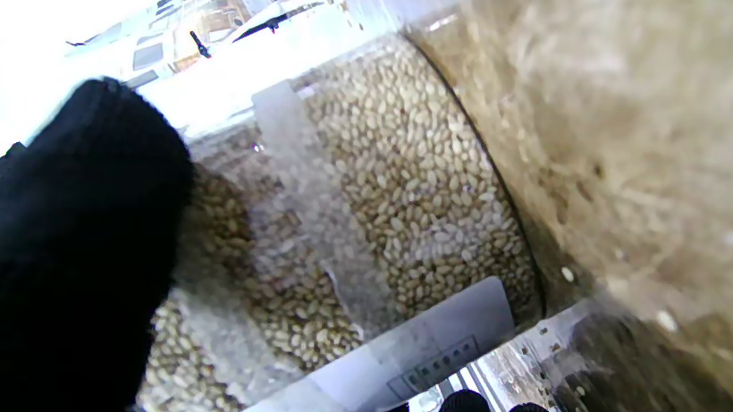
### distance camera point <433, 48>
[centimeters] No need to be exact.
9 centimeters

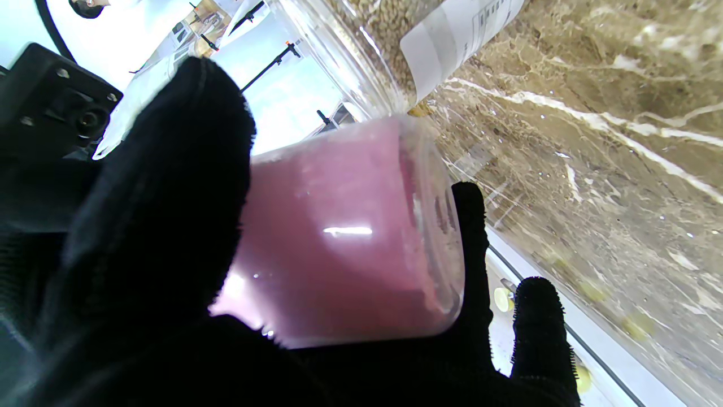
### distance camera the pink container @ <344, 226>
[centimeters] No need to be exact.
8 centimeters

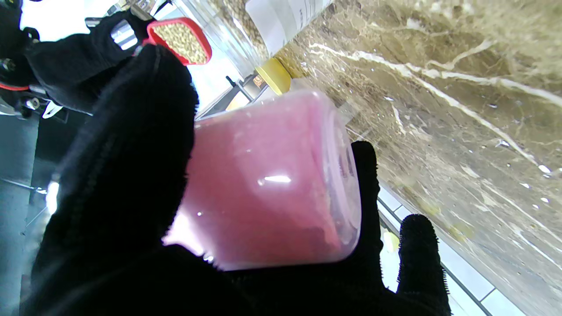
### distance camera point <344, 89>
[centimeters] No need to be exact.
28 centimeters

